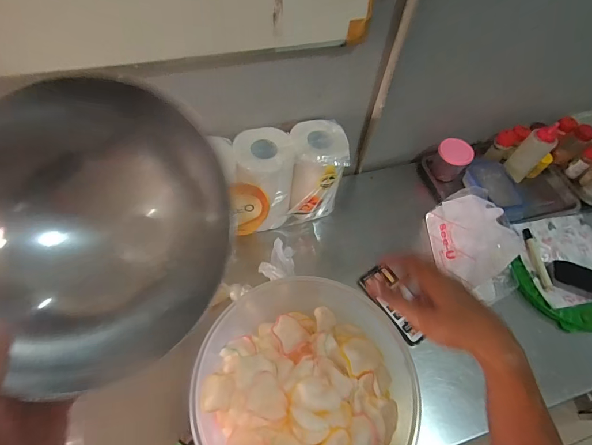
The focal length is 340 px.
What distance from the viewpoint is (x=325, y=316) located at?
498 millimetres

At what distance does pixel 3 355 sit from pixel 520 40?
3.384 ft

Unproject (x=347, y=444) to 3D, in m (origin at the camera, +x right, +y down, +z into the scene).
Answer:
(0.058, 0.251, 0.381)

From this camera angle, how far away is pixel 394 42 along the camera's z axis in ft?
1.882

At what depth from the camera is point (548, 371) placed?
0.650 meters

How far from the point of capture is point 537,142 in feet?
2.502

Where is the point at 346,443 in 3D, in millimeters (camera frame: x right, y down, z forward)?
(58, 250, 381)

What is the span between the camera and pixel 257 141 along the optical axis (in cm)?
62.2

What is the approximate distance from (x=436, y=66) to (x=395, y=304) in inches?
29.84

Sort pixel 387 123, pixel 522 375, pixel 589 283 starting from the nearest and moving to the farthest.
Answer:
pixel 522 375 → pixel 589 283 → pixel 387 123

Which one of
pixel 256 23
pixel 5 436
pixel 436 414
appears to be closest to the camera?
pixel 5 436

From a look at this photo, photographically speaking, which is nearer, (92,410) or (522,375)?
(522,375)

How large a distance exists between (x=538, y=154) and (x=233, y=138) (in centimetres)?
69.1

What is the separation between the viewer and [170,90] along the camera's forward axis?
1.714ft

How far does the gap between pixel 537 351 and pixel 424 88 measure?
68.1cm

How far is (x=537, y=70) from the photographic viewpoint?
779 mm

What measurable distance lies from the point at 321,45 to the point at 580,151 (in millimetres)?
727

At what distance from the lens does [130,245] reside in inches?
15.50

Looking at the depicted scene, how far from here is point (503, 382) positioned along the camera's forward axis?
32.1cm

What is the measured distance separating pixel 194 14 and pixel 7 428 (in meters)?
0.548

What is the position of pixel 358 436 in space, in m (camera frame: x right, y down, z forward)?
(0.075, 0.256, 0.403)

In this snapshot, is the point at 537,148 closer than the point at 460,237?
No

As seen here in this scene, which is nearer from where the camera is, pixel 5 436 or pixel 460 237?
pixel 5 436
